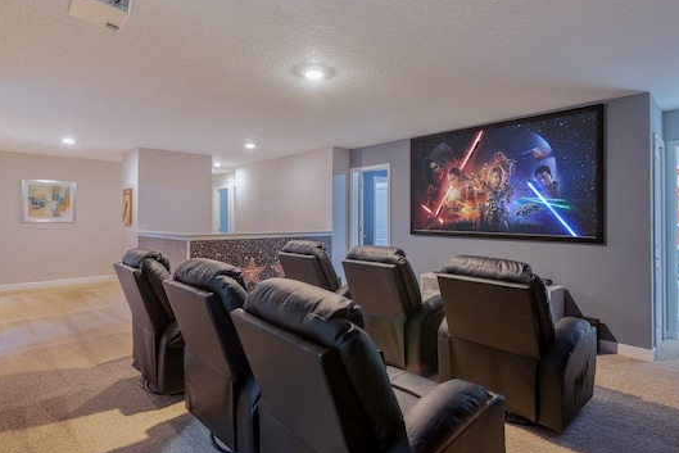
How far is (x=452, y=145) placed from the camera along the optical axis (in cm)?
505

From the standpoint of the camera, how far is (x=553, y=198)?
158 inches

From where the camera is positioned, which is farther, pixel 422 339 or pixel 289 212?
pixel 289 212

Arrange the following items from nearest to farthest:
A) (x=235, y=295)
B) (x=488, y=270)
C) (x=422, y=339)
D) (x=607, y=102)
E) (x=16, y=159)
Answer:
(x=235, y=295) < (x=488, y=270) < (x=422, y=339) < (x=607, y=102) < (x=16, y=159)

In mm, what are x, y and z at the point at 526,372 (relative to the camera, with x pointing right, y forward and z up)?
(1120, 2268, -869)

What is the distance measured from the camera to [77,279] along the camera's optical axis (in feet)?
25.9

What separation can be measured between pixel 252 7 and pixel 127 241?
623 cm

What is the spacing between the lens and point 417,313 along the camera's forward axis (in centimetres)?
309

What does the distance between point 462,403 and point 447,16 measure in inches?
78.9

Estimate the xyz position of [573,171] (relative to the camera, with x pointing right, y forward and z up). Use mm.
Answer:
(2428, 3869, 574)

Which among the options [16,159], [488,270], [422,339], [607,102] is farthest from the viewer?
[16,159]

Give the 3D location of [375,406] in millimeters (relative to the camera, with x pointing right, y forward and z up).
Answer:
(120, 1271, -580)

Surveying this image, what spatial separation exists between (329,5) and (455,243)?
11.9ft

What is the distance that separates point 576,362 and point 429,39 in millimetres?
2212

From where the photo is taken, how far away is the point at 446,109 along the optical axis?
13.5ft

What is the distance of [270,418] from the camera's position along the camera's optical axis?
1.68 m

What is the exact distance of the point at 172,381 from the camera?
280 centimetres

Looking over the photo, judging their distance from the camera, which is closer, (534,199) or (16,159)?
(534,199)

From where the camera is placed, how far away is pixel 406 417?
4.47ft

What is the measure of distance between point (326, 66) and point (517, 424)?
282 centimetres

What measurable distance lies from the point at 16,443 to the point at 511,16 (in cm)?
372

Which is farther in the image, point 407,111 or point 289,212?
point 289,212

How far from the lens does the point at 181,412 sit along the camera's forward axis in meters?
2.68
